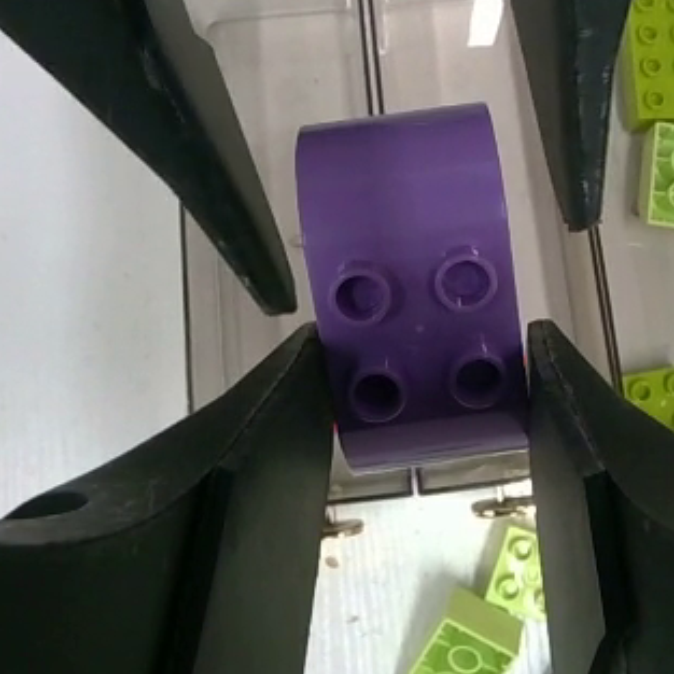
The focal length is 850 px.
Prompt: To bring the camera into contact with one of the green brick at (662, 76) or the purple lego at (399, 192), which needs less travel?
Response: The purple lego

Prompt: With only the camera's flash lighting them and equally reflective surfaces, which should I tell someone will look dimmer, the green brick at (662, 76) or the purple lego at (399, 192)?
Response: The green brick

Prompt: After rotating the image 180 degrees, would the green brick at (662, 76) be shown higher than the purple lego at (399, 192)?
Response: No

Prompt: Which way should the wrist shift in the image, right or left, to go from hovering above the purple lego at (399, 192) to hovering above the green brick at (662, 76)?
Response: Right

Prompt: If this photo were mirrored left-to-right, would the green brick at (662, 76) appear on the left or right of the purple lego at (399, 192)?
Response: Left

